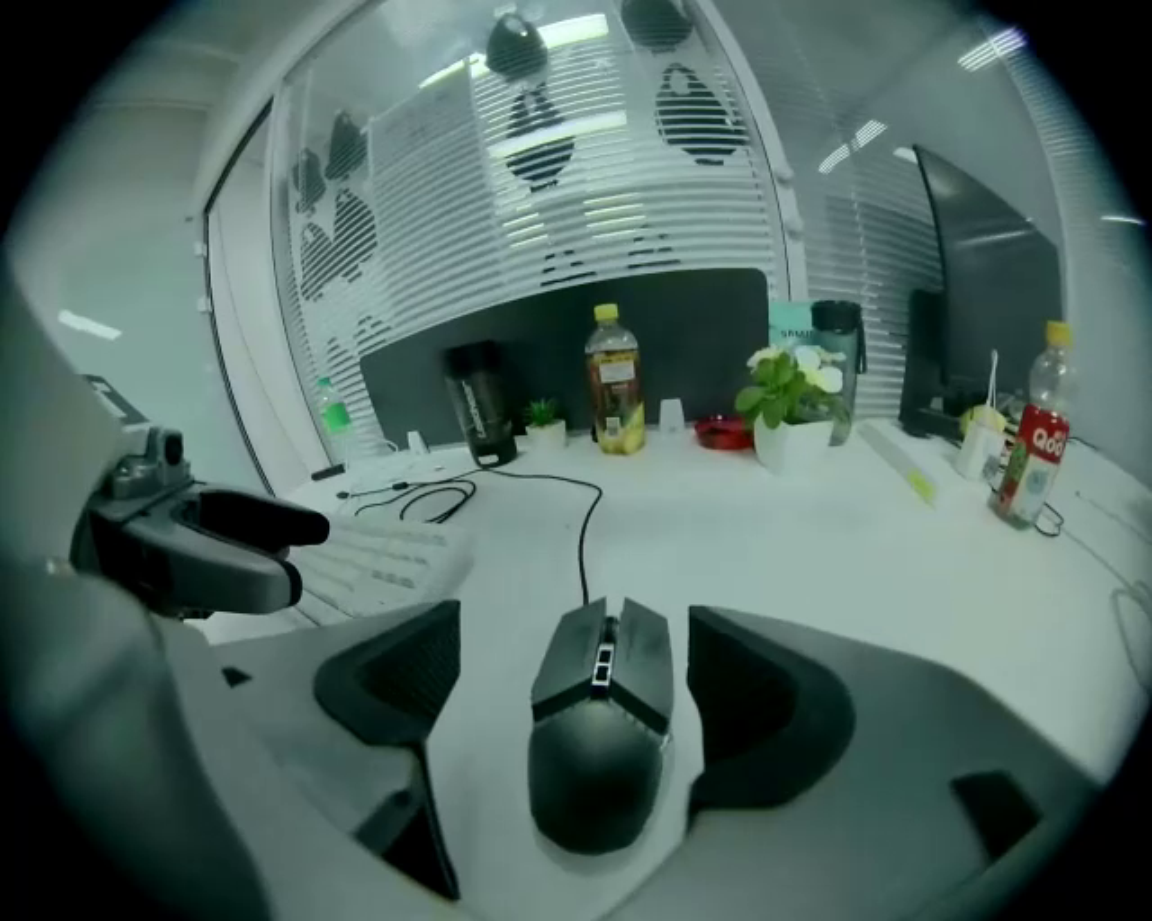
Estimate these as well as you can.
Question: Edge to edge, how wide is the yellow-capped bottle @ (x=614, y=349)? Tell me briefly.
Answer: Just about 61 millimeters.

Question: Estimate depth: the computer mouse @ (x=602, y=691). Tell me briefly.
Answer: About 93 millimeters from the camera.

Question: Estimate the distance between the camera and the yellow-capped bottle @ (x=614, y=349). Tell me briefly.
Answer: Depth: 318 millimeters.

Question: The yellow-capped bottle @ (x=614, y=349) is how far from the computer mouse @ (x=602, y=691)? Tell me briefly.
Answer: Looks like 331 millimeters.

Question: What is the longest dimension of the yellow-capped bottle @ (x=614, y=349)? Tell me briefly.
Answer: Best guess, 199 millimeters.

